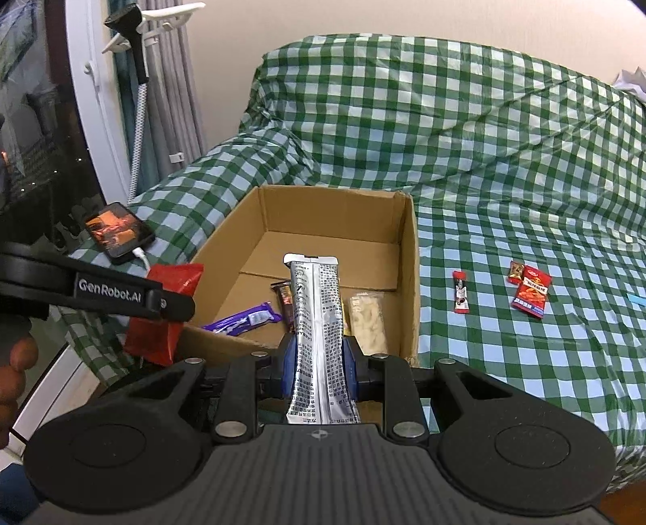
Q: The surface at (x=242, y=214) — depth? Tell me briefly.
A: Roughly 19.5 inches.
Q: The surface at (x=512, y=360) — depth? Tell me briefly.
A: Roughly 14.1 inches.
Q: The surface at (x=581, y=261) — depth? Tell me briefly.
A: Roughly 19.6 inches.
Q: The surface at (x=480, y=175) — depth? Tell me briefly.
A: Roughly 25.7 inches.
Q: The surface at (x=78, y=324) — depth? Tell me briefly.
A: Roughly 15.2 inches.
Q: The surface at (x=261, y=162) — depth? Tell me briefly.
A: Roughly 24.7 inches.
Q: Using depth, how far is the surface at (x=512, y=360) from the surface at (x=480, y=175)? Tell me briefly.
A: About 19.1 inches.
